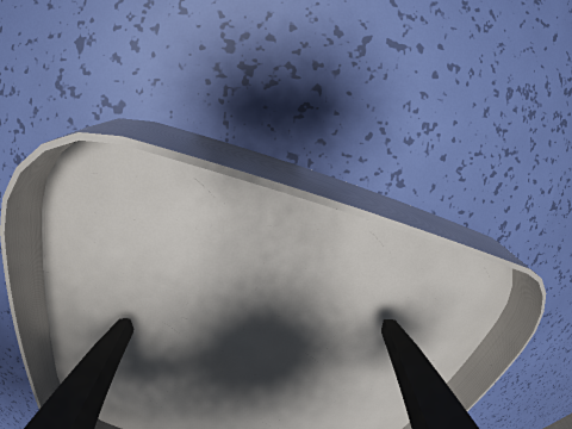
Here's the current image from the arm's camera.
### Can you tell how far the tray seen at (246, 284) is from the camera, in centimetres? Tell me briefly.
The estimated depth of the tray seen at (246, 284) from the camera is 12.4 cm.

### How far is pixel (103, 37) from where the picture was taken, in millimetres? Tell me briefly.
From where the picture was taken, pixel (103, 37) is about 86 mm away.

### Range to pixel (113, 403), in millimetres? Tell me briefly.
From the viewpoint of this photo, pixel (113, 403) is 153 mm away.

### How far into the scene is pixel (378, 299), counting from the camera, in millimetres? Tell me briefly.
Seen from the camera, pixel (378, 299) lies at a depth of 134 mm.

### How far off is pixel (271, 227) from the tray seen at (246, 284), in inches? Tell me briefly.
The straight-line distance between the tray seen at (246, 284) and pixel (271, 227) is 1.0 in.

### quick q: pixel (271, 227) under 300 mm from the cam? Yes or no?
Yes.

